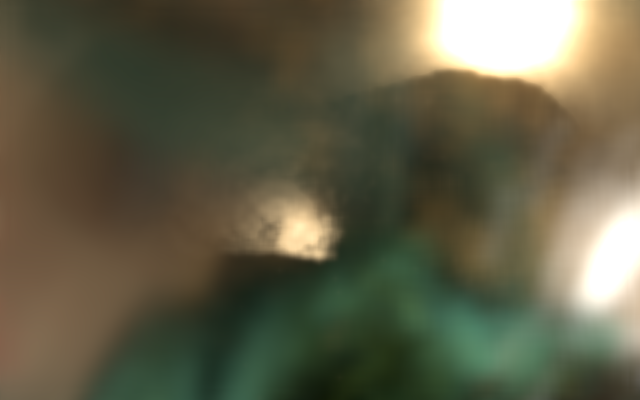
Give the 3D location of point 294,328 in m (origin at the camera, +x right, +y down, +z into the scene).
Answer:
(-0.001, 0.006, 0.028)

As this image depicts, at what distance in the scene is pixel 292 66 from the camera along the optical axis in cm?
2.3

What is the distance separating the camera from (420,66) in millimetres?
22

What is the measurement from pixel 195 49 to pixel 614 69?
0.016 m

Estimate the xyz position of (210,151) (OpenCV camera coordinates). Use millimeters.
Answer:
(-4, -2, 24)

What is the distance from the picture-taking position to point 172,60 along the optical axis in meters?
0.023

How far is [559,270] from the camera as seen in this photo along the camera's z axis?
0.087 feet

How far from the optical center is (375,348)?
29 mm

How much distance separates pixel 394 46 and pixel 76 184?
0.049ft

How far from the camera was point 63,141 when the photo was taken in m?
0.026

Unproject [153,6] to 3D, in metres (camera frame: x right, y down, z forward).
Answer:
(-0.006, -0.007, 0.023)

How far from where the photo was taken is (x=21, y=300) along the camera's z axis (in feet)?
0.104

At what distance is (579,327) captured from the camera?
29 millimetres

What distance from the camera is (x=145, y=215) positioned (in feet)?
0.086

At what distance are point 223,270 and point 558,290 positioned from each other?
0.58 inches

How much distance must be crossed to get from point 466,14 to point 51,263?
2.2cm
